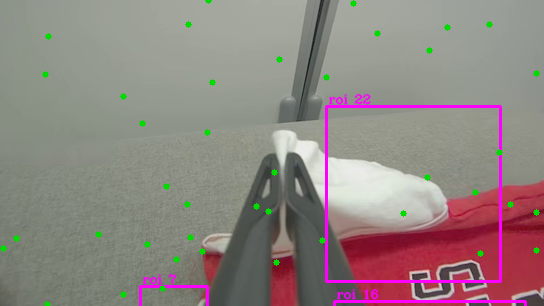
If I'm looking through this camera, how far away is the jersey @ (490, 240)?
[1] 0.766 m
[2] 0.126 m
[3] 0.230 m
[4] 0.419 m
3
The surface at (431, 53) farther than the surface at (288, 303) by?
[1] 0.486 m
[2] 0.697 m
1
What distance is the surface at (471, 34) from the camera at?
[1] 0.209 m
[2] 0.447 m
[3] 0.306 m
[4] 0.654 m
4
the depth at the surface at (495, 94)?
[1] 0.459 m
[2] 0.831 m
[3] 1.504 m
2
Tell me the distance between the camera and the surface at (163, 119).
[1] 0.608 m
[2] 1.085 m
1
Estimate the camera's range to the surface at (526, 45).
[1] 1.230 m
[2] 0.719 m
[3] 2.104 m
2
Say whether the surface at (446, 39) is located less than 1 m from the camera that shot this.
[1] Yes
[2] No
1
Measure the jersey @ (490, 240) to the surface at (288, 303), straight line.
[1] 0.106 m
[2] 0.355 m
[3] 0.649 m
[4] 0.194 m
4
